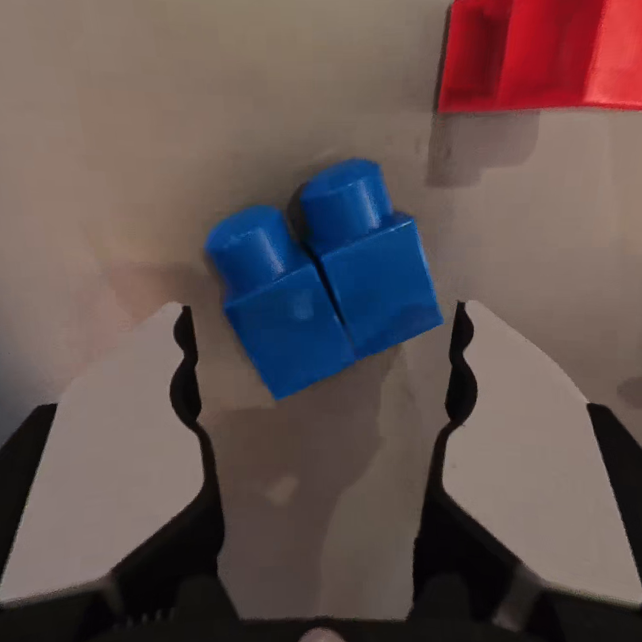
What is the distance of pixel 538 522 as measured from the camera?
6.5cm

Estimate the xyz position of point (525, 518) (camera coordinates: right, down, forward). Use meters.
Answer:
(0.030, 0.029, 0.066)

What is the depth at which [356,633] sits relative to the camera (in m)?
0.05

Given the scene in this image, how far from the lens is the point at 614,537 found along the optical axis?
63 mm

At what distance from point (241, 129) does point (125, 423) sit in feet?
0.35

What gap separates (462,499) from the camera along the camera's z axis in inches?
2.71

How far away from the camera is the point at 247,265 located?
139 mm

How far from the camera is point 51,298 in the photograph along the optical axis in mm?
163

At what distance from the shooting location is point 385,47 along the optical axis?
151 millimetres

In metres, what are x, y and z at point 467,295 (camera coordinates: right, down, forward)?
(0.060, -0.010, 0.188)

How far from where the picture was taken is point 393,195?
169 mm

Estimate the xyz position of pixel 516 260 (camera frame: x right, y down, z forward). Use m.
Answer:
(0.079, -0.024, 0.186)

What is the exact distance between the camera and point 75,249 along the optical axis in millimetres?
159
